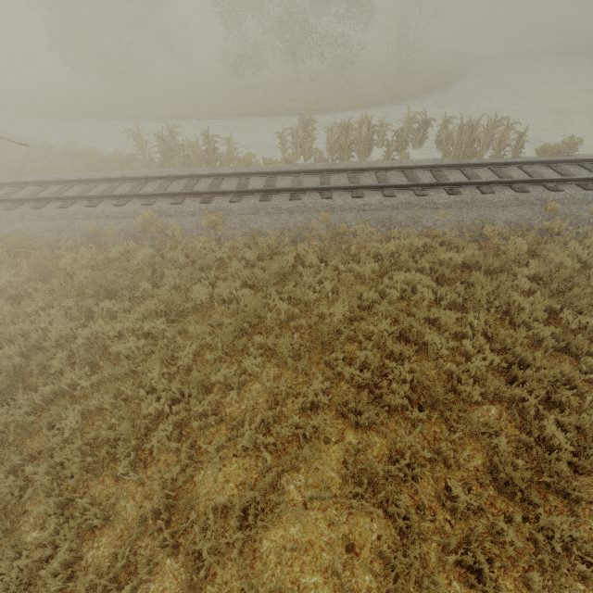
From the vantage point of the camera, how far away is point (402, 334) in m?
6.00

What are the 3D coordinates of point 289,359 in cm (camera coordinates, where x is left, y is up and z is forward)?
(12, -114, 530)

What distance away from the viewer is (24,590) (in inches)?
144

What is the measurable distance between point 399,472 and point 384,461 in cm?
37

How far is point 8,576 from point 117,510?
1.17 meters

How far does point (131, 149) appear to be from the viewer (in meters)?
17.5

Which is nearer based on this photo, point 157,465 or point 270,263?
point 157,465

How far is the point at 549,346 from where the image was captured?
5531mm

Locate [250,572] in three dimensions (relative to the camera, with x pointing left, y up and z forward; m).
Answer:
(0.57, -3.42, 3.68)

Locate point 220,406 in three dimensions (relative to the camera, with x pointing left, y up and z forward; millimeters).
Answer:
(1366, -1961, 5297)

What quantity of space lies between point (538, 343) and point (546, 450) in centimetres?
218

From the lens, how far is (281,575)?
342 centimetres

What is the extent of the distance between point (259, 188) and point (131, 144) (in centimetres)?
1382

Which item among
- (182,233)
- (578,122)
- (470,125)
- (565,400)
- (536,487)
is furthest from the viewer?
(578,122)

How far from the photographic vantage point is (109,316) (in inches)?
271

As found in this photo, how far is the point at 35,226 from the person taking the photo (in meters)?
9.56

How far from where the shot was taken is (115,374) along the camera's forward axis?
18.7 feet

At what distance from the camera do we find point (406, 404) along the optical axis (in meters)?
4.95

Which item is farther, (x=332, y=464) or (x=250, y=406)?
(x=250, y=406)

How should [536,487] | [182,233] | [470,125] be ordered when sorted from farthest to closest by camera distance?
[470,125] → [182,233] → [536,487]

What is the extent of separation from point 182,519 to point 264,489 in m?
1.19

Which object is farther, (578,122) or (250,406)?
(578,122)
